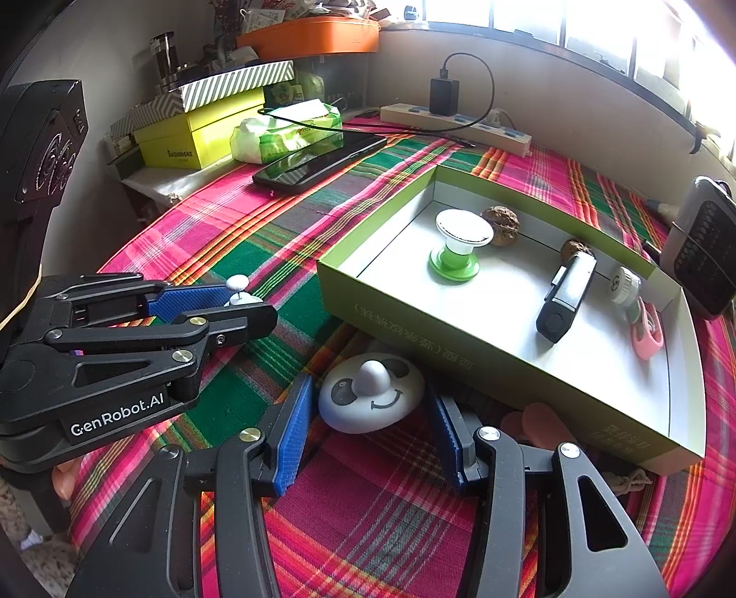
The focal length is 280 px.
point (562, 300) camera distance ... 12.1 centimeters
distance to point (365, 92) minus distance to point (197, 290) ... 35.4 centimeters
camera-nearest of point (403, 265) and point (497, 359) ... point (497, 359)
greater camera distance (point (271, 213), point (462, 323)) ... point (271, 213)
